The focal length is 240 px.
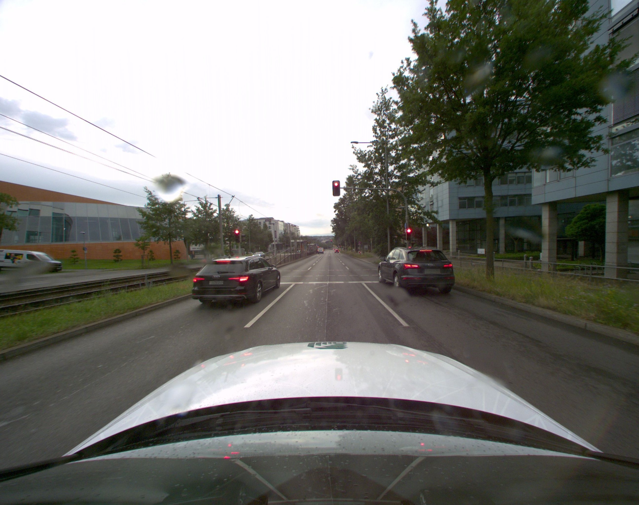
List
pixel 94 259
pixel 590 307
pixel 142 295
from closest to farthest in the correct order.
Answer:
pixel 590 307
pixel 142 295
pixel 94 259

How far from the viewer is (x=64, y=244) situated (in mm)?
40840

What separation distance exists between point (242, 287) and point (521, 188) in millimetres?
45576

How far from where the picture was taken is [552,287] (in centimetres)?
680

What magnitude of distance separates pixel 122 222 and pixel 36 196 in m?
14.9

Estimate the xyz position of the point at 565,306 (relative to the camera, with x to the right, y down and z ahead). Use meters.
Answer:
(5.38, 1.21, 5.32)

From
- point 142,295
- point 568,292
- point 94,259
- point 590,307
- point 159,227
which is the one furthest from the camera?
point 94,259

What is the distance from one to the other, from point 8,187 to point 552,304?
75446mm

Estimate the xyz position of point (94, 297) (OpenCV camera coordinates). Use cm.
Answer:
(-818, 164, 854)

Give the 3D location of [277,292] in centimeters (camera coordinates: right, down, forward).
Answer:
(-172, 153, 890)

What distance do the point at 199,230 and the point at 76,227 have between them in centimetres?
3442

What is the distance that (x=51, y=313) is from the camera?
5.74 metres

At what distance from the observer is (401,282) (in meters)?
8.10

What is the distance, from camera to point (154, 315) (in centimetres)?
593

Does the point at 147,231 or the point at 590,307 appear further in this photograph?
the point at 147,231

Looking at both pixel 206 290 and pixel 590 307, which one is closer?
pixel 590 307

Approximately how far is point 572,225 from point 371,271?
23.8 meters

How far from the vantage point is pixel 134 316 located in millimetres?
5827

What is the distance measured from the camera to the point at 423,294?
817 cm

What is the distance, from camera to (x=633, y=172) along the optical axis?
559 inches

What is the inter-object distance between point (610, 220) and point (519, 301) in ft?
57.8

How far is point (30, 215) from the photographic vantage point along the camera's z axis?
131 feet

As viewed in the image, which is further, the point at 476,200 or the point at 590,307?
the point at 476,200
